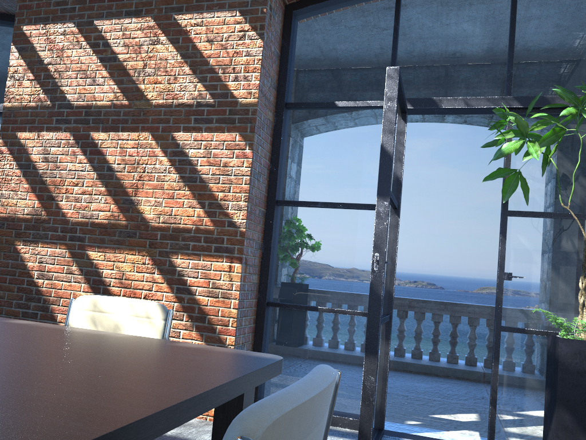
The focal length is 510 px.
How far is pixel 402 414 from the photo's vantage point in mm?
4374

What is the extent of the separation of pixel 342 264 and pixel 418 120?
4431mm

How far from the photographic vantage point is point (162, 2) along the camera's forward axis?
4.15m

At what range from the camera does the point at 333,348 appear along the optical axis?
13.0ft

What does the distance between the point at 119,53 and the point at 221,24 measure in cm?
93

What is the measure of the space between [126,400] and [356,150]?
3307mm

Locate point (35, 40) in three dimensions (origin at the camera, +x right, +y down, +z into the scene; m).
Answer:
(-2.28, -1.76, 4.49)

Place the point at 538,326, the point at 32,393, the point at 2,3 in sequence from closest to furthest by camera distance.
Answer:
the point at 32,393 < the point at 538,326 < the point at 2,3

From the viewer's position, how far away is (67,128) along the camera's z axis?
14.1ft

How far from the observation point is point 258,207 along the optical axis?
399 cm

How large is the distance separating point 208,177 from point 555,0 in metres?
2.89

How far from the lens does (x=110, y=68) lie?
423 centimetres

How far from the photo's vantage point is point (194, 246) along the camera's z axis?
12.6ft

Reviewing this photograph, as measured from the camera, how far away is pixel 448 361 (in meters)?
6.88

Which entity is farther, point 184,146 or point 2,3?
point 2,3

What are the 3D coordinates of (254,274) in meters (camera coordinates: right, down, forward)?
(-0.30, 0.27, 3.99)

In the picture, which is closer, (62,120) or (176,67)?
(176,67)

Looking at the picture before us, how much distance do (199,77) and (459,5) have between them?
2102mm

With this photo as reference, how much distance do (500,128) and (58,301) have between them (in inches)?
143

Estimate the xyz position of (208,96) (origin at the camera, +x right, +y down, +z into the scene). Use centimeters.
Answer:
(-66, -112, 394)

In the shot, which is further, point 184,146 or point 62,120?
point 62,120

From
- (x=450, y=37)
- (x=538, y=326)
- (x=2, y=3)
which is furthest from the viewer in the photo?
(x=2, y=3)

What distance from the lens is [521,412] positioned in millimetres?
3548
